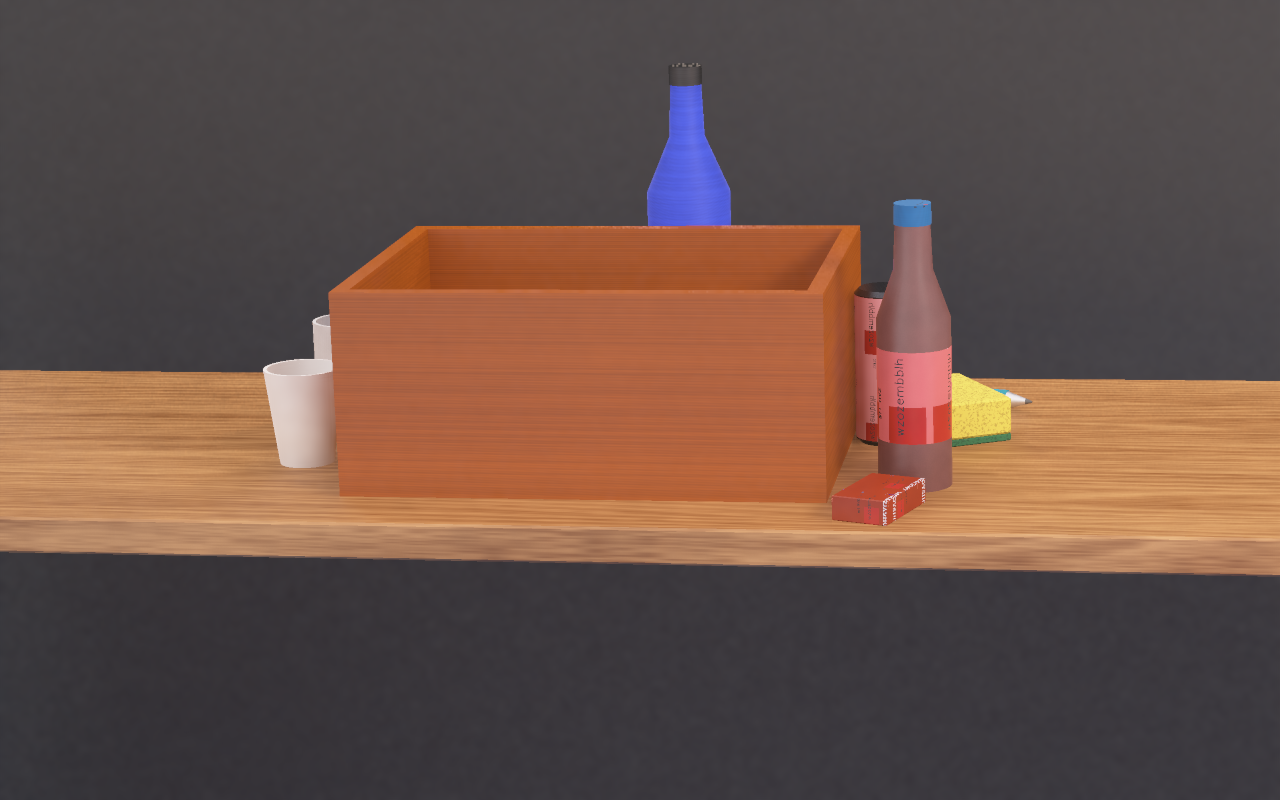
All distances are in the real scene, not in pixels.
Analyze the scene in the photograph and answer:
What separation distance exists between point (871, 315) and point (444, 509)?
0.406 metres

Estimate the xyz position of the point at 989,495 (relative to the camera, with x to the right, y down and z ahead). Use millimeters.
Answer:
(279, 76, 2447)

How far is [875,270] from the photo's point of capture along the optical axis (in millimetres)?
3092

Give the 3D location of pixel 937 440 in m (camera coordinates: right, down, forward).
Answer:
(0.238, 0.032, 2.455)

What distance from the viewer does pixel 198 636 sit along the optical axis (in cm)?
331.5

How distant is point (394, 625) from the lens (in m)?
3.272

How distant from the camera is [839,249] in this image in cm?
258.0

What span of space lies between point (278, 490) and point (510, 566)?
728 millimetres

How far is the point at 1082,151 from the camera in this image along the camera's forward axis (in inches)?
119.22

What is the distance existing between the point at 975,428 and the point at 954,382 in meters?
0.077

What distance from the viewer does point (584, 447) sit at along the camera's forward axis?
2462mm

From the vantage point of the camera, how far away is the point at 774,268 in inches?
106.12

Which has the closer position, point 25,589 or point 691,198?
point 691,198

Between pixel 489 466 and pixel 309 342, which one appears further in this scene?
pixel 309 342

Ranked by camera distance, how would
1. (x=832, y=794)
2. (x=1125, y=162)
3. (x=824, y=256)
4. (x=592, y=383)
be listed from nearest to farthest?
(x=592, y=383), (x=824, y=256), (x=1125, y=162), (x=832, y=794)

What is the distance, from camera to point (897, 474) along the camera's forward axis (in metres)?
2.462

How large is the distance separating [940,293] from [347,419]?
49.0cm
